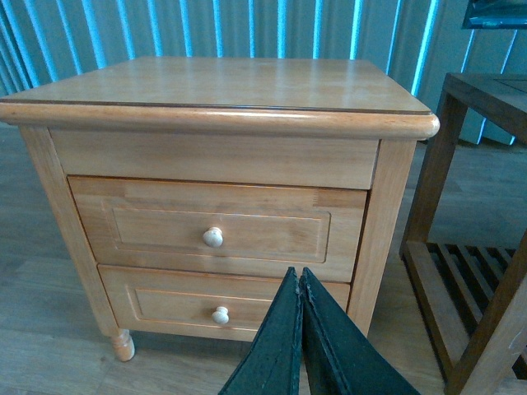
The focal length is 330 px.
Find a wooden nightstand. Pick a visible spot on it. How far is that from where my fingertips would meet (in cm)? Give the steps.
Where the fingertips would meet: pixel (289, 275), depth ≈ 10.0 cm
Wooden nightstand: pixel (198, 177), depth ≈ 39.0 cm
Ahead = object depth - fingertip depth = 39.0 - 10.0 = 29.0 cm
Right of the fingertips ≈ -8.6 cm
Down from the fingertips ≈ -5.1 cm
Straight-line distance = sqrt(ahead^2 + right^2 + down^2) = sqrt(29.0^2 + (-8.6)^2 + (-5.1)^2) = 30.7 cm
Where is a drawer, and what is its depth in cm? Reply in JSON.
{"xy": [152, 300], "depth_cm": 52.2}
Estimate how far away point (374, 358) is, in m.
0.064
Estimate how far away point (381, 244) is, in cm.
41.7
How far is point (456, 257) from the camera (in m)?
0.861
